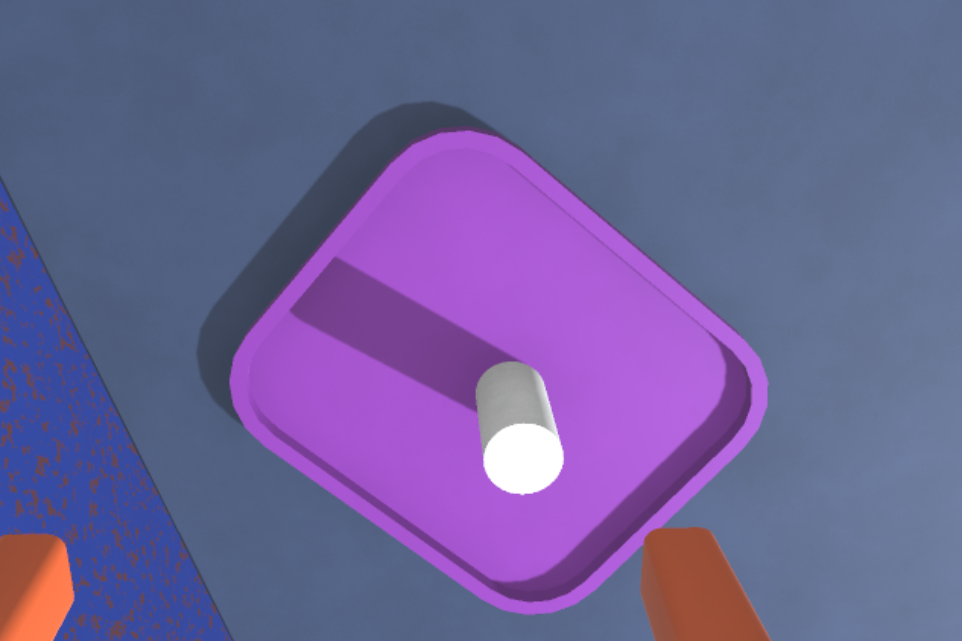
The cylinder, pixel [677, 281]: which is nearer to the fingertips?
1. the cylinder
2. pixel [677, 281]
Answer: 1
how far the tray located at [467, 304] from gripper fingers
1. 10.7 cm
2. 19.6 cm
3. 35.8 cm
4. 5.8 cm
Answer: 3
